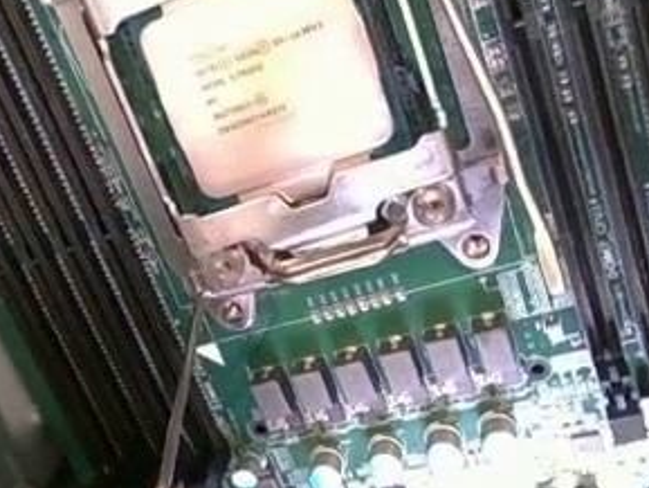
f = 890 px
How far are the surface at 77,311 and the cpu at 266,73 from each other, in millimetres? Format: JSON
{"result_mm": 77}

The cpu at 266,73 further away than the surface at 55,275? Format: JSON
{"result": false}

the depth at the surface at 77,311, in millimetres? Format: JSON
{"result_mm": 211}

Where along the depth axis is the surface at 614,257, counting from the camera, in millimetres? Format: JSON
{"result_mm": 187}

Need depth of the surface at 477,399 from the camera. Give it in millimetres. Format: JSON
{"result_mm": 206}

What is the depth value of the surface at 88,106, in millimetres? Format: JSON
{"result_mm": 195}

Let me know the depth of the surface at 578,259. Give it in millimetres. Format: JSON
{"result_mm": 189}

